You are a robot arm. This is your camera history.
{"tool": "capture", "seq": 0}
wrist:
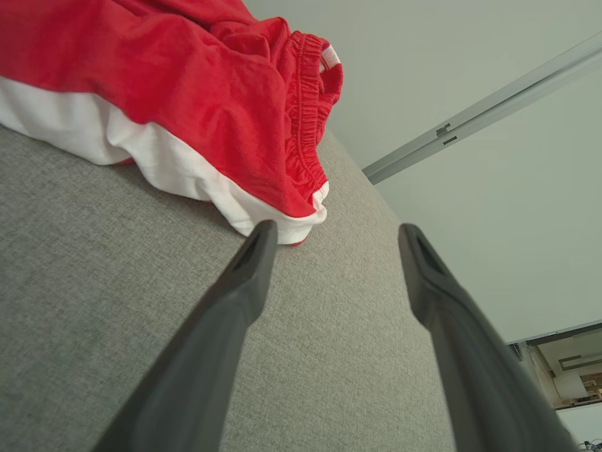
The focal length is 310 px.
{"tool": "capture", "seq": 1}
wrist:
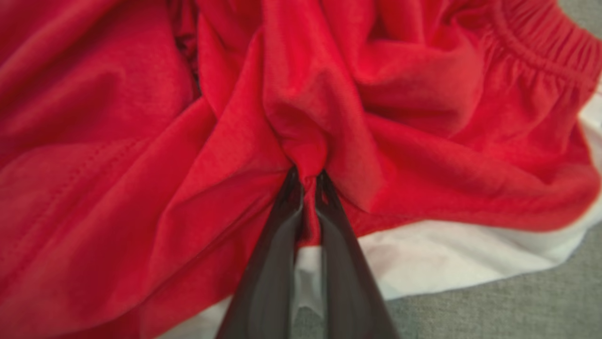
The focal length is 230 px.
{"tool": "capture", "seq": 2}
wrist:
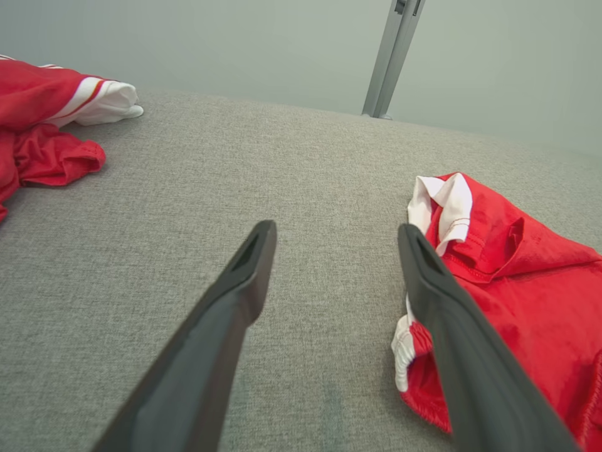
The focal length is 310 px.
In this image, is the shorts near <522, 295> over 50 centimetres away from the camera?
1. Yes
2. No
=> 2. No
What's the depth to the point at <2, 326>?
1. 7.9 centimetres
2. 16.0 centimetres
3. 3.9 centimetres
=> 2. 16.0 centimetres
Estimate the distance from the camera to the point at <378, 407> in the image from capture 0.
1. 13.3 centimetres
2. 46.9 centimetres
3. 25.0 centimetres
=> 3. 25.0 centimetres
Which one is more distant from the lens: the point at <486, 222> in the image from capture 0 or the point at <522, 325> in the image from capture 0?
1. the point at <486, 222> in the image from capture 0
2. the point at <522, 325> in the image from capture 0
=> 2. the point at <522, 325> in the image from capture 0
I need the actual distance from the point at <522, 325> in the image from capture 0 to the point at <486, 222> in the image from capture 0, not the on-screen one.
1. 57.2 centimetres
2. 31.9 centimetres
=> 1. 57.2 centimetres
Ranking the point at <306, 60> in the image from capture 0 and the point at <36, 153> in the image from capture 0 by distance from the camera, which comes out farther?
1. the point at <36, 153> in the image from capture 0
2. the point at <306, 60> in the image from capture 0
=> 2. the point at <306, 60> in the image from capture 0
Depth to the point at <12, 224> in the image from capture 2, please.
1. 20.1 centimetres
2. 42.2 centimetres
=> 1. 20.1 centimetres
